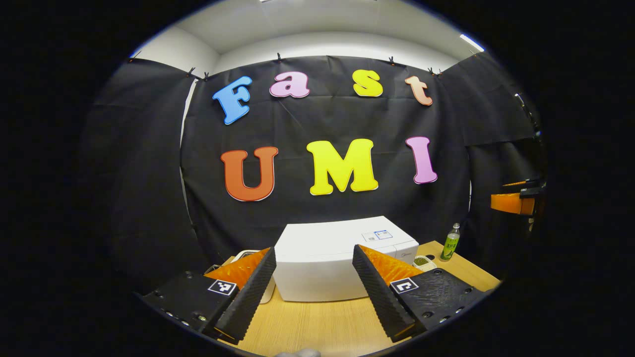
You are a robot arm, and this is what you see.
Prompt: Need depth of the spot at pixel column 187, row 165 from the camera. (in mm) No need to be exact.
Response: 647

Prompt: Need depth of the spot at pixel column 330, row 256 from the camera. (in mm) No need to be exact.
Response: 341

Prompt: Need depth of the spot at pixel column 315, row 241 from the camera. (in mm) No need to be exact.
Response: 425

Prompt: Need depth of the spot at pixel column 373, row 213 from the camera. (in mm) No need to be exact.
Response: 774

Prompt: Need depth of the spot at pixel column 308, row 177 from the camera. (in mm) No need to be exact.
Response: 767

Prompt: Need depth of the spot at pixel column 220, row 188 from the camera. (in mm) No need to be exact.
Response: 712

